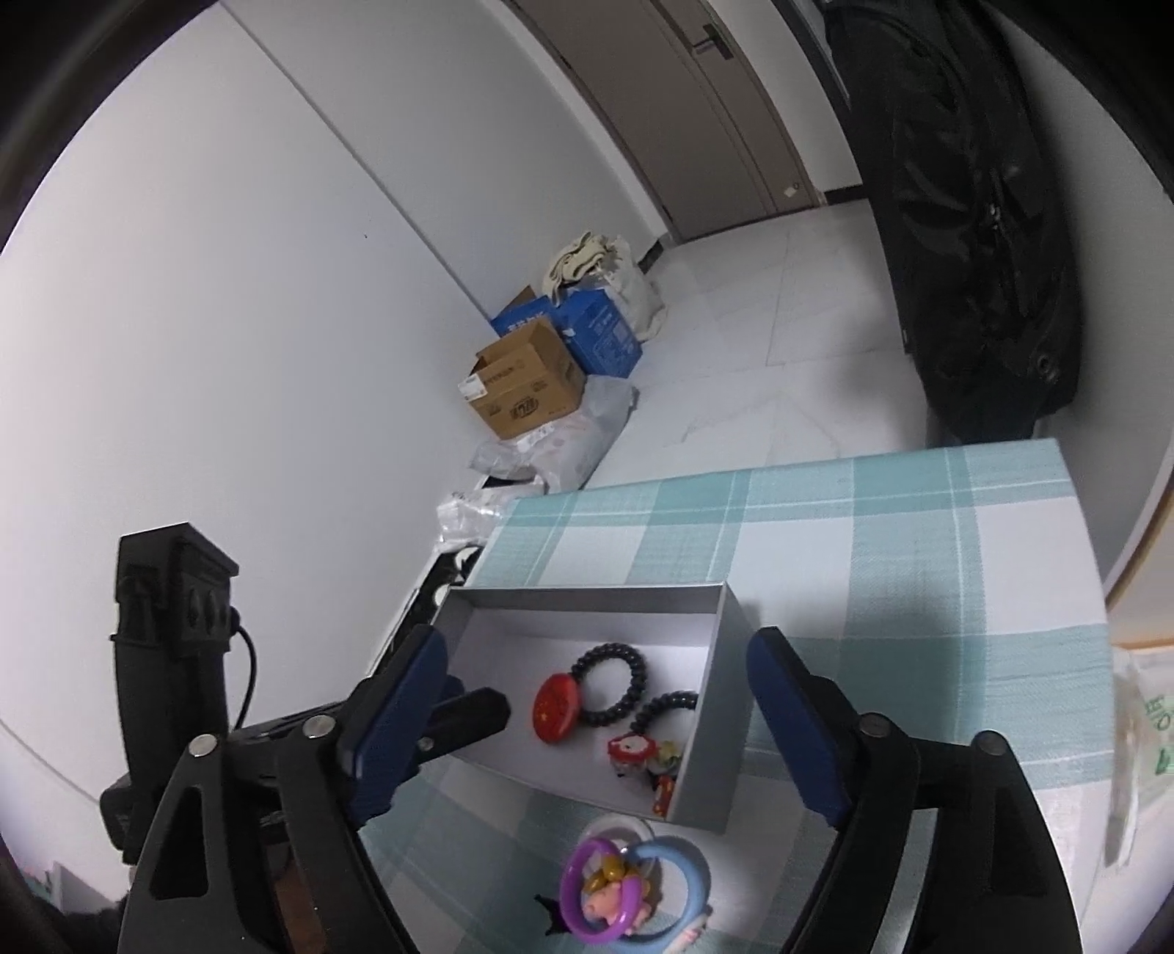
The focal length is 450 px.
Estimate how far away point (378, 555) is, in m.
1.04
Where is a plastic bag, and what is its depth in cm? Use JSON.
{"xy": [560, 452], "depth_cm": 110.2}
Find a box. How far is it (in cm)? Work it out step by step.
Pixel: (523, 382)
Edge pixels: (478, 412), (569, 353)
Span in pixels = sqrt((569 - 478)^2 + (412 - 353)^2) = 108 px
Real span ≈ 29.4 cm
Depth = focal length * real span / span in pixels = 450 * 29.4 / 108 = 122.5 cm
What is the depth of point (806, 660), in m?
0.19
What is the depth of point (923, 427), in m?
0.70
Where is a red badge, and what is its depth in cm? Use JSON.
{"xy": [556, 704], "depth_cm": 23.8}
